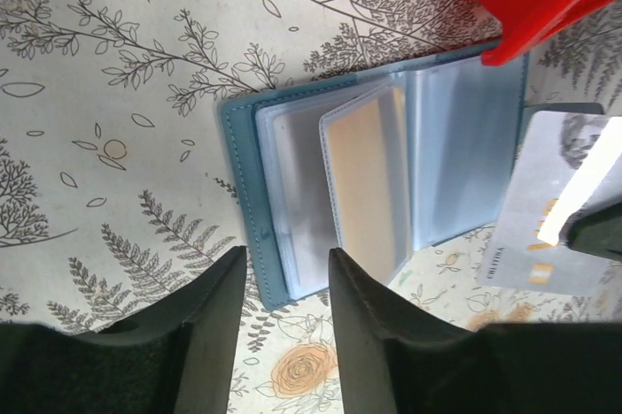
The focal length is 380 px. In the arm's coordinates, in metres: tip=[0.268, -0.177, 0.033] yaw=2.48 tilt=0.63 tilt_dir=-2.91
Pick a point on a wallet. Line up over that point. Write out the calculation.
Wallet: pixel (373, 150)
Going straight down, the gripper lands at: (268, 231)
Error right in the image ≈ 0.043 m
Error up in the image ≈ 0.035 m
Image right, in the arm's axes = (cos(yaw), sin(yaw)) = (cos(2.48), sin(2.48)) = (-0.789, 0.614)
Image up, in the arm's axes = (-sin(yaw), cos(yaw)) = (-0.614, -0.789)
Move = error right × image right + error up × image up = 0.043 × (-0.789, 0.614) + 0.035 × (-0.614, -0.789) = (-0.055, -0.001) m
Goal = tip + move = (0.268, -0.177) + (-0.055, -0.001) = (0.213, -0.178) m
Length of the move = √((-0.055)² + (-0.001)²) = 0.055 m
Lined up to begin with (within 0.02 m)? 0.055 ≥ 0.02, so no
